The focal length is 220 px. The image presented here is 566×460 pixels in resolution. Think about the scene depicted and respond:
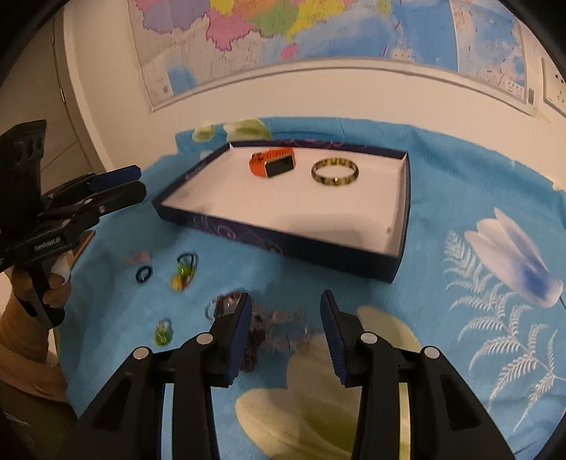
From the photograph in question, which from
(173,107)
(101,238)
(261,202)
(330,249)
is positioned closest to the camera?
(330,249)

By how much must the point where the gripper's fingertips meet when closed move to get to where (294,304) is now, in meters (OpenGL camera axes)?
(0.006, -0.007, -0.027)

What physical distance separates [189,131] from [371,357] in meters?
0.614

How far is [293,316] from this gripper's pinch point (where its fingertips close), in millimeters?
26

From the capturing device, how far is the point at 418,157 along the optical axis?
0.274 meters

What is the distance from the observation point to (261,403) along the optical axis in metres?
0.109

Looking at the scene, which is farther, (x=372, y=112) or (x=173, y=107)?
(x=173, y=107)

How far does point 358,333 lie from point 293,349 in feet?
0.208

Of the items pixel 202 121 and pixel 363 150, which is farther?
pixel 202 121

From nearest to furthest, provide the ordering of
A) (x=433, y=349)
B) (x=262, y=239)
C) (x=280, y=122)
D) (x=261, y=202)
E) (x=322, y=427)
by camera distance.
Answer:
(x=433, y=349)
(x=322, y=427)
(x=262, y=239)
(x=261, y=202)
(x=280, y=122)

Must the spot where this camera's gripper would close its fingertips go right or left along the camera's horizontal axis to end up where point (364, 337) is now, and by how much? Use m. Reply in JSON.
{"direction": "right", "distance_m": 0.031}

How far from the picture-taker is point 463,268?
14.2cm

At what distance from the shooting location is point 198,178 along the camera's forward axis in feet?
1.020

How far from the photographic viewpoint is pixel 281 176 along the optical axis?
0.928 feet

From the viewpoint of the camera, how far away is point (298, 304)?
0.156m

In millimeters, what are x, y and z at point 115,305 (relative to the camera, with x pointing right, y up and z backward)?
(-186, -67, -178)

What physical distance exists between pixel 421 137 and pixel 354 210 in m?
0.198

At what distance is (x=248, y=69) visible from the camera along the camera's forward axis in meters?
0.317

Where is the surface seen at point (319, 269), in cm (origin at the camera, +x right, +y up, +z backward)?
(2.9, -2.0, -17.4)

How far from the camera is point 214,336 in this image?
3.23 inches

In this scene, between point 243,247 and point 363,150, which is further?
point 363,150

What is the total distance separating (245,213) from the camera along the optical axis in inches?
9.48

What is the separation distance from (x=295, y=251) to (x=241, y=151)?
0.852 ft

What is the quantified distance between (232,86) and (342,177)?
33.2 centimetres

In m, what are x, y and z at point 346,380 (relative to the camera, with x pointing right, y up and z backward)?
(0.022, -0.048, -0.064)

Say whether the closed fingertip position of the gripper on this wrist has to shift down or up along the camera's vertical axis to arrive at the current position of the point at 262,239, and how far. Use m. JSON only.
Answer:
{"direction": "up", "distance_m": 0.041}

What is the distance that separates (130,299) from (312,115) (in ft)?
1.305
